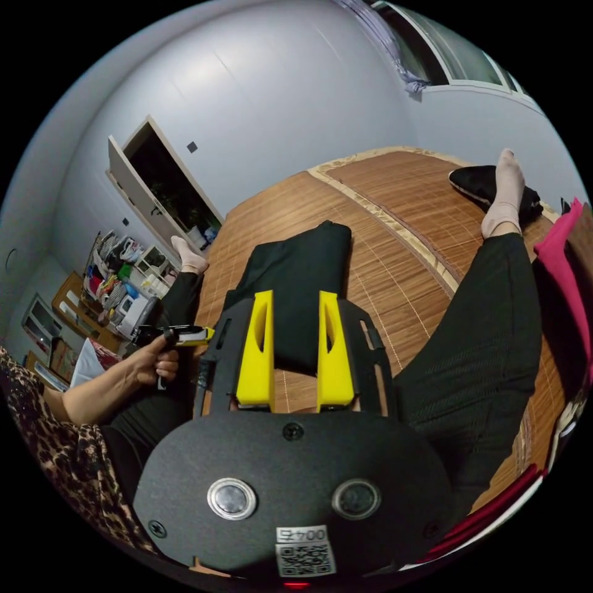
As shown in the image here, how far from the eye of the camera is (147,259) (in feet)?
7.553

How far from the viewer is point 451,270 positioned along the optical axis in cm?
30.1

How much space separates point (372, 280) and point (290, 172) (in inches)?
83.79

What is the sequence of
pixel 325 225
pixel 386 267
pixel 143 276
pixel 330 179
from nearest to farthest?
pixel 386 267, pixel 325 225, pixel 330 179, pixel 143 276

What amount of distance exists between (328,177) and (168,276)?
10.544 feet

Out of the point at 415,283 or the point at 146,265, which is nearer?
the point at 415,283

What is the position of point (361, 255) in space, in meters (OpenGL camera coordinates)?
(0.176, 0.128, -0.452)

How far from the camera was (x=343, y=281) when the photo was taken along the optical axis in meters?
0.420

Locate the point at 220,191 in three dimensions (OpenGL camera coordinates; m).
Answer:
(-1.104, 1.555, -2.017)

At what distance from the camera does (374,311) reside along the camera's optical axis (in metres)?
0.342

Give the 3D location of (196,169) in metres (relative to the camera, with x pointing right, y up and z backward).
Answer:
(-1.423, 1.830, -1.725)

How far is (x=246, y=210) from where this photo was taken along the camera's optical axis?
1277mm

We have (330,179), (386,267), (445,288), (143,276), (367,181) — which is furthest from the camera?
(143,276)

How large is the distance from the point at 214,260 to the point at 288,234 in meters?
0.482

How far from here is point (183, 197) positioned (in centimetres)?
285.1

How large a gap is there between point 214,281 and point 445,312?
82.5 centimetres

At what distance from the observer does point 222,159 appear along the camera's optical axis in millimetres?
1655

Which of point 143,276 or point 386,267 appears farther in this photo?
point 143,276

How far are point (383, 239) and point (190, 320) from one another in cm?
74.8

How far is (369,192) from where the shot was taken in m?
0.656

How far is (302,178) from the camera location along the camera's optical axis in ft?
4.141

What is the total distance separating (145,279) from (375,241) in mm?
3428

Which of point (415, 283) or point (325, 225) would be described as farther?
point (325, 225)
